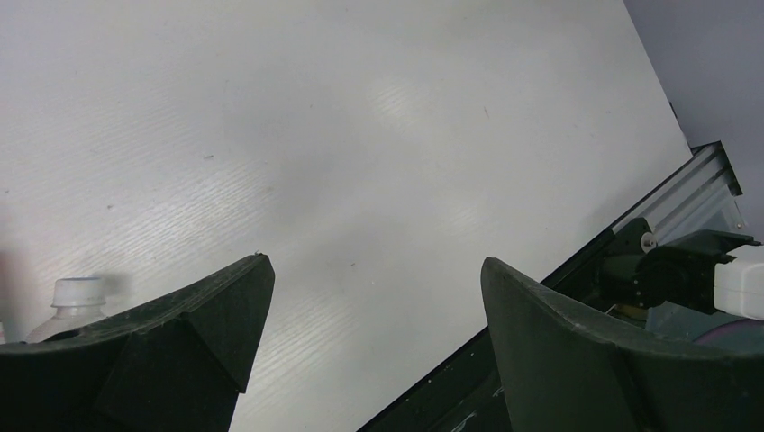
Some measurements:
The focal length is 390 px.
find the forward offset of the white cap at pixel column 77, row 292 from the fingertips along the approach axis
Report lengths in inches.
2.1 inches
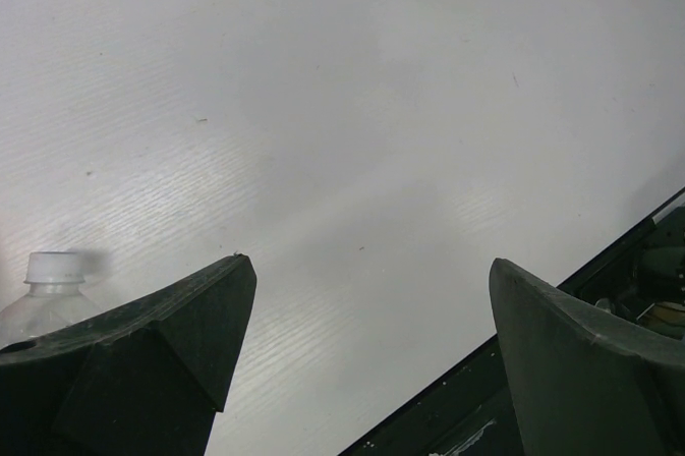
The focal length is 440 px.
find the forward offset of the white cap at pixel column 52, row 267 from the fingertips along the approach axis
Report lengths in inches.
2.6 inches
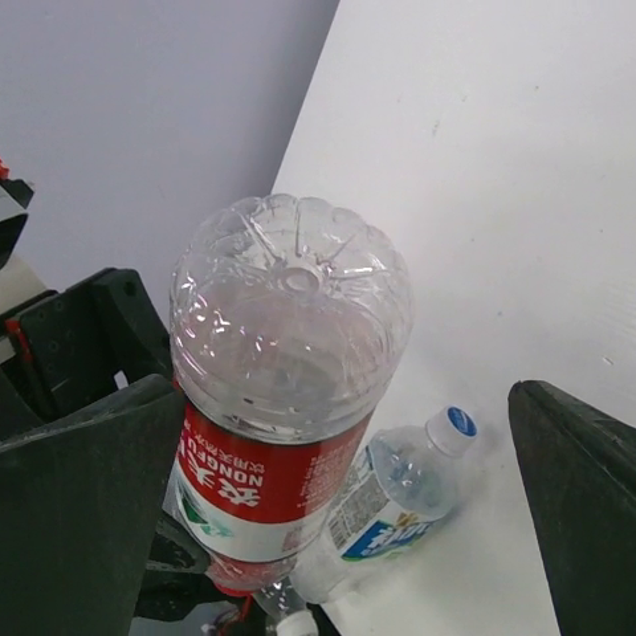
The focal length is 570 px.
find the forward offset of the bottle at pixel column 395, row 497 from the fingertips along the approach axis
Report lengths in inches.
2.8 inches
